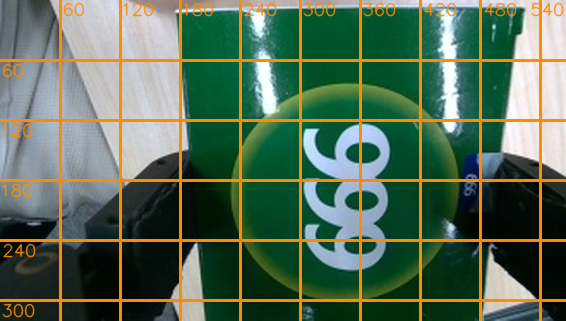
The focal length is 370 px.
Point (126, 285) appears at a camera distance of 7 cm.
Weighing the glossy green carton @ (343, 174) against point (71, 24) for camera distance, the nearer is the glossy green carton @ (343, 174).
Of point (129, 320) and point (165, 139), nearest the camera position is point (129, 320).
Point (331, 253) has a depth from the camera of 9 cm.
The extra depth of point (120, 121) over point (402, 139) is 21 cm.
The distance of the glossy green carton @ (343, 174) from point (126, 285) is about 5 cm.
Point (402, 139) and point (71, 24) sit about 27 cm from each other.
